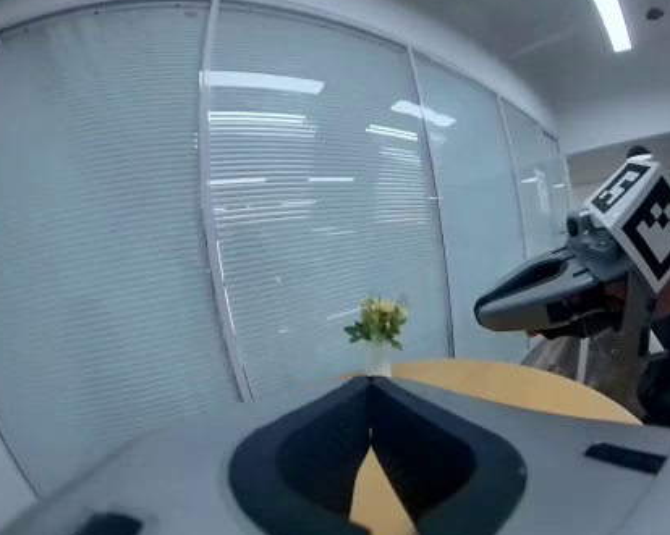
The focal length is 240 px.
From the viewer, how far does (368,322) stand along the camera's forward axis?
0.63m

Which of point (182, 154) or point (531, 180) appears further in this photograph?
point (531, 180)

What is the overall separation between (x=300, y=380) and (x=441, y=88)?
181.9 cm

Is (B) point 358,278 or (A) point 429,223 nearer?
(B) point 358,278

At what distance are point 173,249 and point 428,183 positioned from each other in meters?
1.18

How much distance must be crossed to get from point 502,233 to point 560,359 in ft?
4.33

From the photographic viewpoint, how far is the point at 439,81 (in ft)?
4.08

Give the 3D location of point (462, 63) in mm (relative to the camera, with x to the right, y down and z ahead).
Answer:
(929, -1564, 1363)

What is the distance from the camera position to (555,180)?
2152mm

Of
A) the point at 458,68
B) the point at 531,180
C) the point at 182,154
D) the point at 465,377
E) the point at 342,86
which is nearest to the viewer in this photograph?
the point at 465,377

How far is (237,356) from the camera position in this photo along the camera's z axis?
0.82 meters

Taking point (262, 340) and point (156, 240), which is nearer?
point (156, 240)

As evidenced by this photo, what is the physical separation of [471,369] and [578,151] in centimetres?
374.1

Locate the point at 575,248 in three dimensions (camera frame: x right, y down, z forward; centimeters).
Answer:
(21.4, -1.6, 15.9)

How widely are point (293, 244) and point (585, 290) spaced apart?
2.830ft

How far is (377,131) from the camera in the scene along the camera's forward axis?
105.4 cm

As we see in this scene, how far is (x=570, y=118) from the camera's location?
2.11m

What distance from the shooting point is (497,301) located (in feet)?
0.60

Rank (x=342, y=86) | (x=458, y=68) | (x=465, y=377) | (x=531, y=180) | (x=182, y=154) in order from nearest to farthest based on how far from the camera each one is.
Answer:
(x=465, y=377) → (x=182, y=154) → (x=342, y=86) → (x=458, y=68) → (x=531, y=180)

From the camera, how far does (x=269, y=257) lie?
0.88 metres

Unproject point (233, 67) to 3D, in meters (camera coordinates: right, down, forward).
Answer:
(-0.423, -0.785, 0.776)

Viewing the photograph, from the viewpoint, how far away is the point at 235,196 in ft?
2.69

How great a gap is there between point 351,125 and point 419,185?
1.493ft
